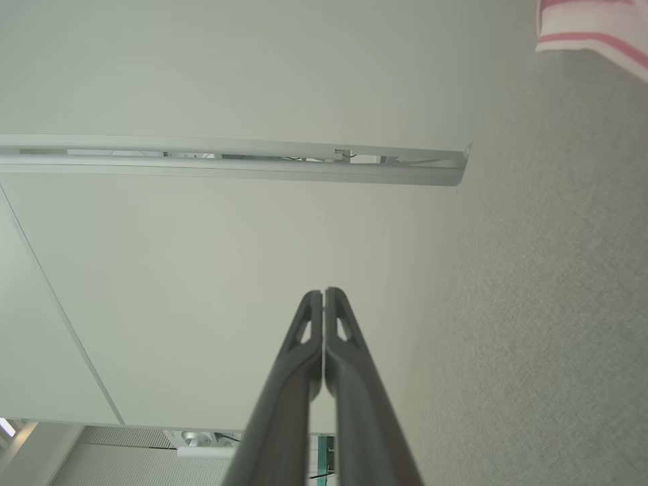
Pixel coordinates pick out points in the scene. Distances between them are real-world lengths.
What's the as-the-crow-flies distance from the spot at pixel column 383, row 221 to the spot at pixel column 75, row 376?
1.051 meters or so.
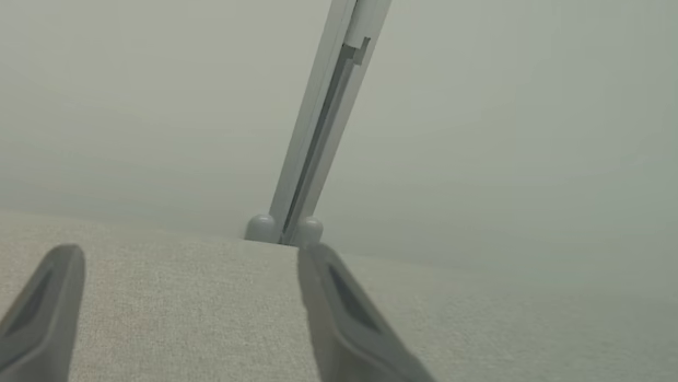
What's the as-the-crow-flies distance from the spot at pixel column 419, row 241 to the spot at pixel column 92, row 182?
0.506 meters or so.
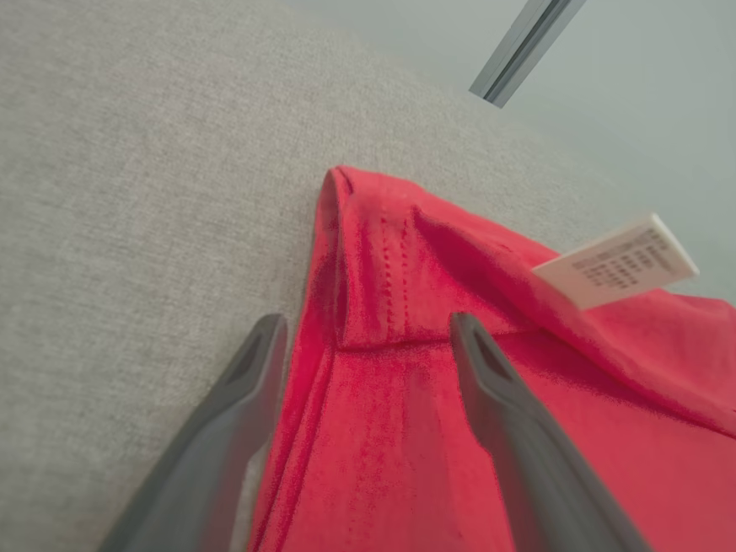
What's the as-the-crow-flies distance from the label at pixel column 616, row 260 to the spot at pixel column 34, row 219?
0.148 meters or so.
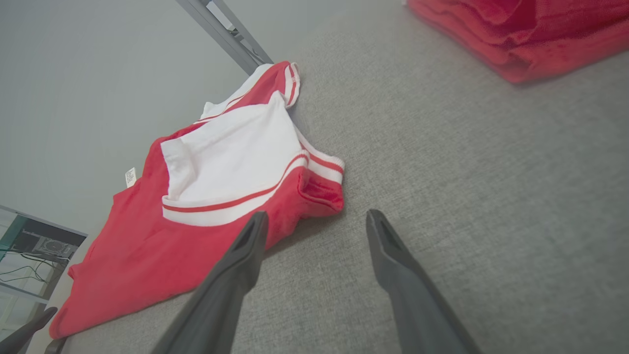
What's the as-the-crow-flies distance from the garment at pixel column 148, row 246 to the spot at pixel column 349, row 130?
0.222 meters or so.
